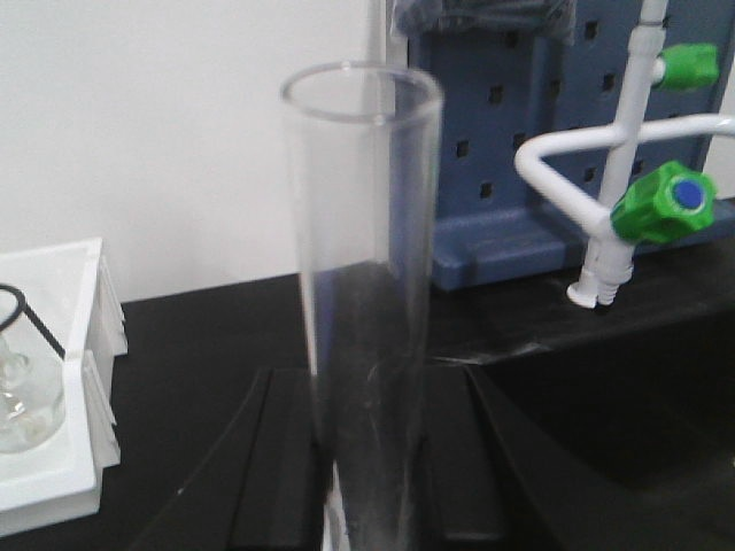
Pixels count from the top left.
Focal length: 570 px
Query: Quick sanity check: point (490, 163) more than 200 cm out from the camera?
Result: No
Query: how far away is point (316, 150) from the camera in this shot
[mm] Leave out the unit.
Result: 75
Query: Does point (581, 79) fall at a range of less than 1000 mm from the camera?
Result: Yes
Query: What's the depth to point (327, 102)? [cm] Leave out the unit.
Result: 8.3
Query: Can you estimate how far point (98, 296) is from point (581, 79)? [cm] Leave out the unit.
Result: 54.0
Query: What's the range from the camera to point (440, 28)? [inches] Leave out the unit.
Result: 19.3
